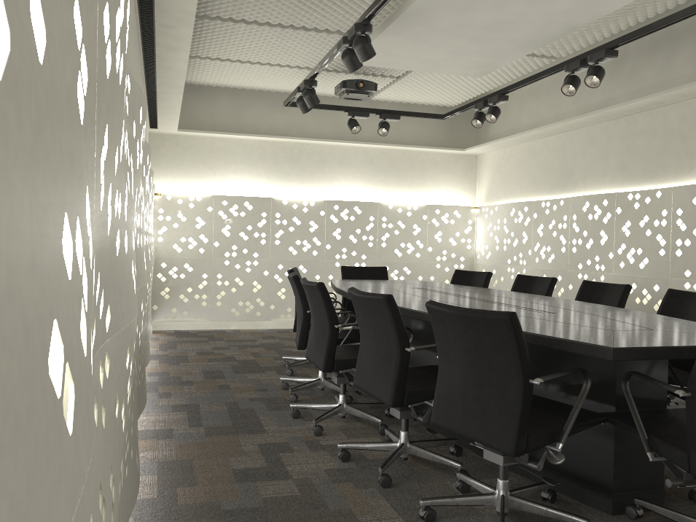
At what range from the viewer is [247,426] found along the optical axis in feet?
10.8

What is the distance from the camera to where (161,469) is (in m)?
2.66

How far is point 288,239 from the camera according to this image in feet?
22.5

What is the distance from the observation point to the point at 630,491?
7.69ft

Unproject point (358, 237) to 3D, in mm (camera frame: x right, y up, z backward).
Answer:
(112, 260, -7084)

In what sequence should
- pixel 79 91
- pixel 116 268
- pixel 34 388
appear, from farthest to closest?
pixel 116 268, pixel 79 91, pixel 34 388

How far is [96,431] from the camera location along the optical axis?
3.30ft

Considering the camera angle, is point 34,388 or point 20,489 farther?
point 34,388

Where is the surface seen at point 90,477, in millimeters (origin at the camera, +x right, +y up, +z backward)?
(-223, -187, -560)

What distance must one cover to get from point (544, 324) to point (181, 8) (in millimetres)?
2143

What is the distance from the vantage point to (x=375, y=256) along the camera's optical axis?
23.4ft

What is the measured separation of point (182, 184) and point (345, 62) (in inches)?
143

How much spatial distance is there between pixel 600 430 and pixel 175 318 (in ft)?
16.8

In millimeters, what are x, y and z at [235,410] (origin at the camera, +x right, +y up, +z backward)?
(-633, -834, -3620)

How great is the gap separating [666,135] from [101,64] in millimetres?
4819

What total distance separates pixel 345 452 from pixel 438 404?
2.24 feet

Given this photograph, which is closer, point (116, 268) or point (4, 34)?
point (4, 34)

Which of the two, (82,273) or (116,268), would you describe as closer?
(82,273)

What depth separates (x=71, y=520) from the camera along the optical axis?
436mm

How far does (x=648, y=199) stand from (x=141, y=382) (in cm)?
390

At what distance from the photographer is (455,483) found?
8.23ft

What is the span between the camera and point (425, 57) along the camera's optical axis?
415 centimetres

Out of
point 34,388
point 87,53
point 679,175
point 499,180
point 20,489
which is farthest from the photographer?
point 499,180
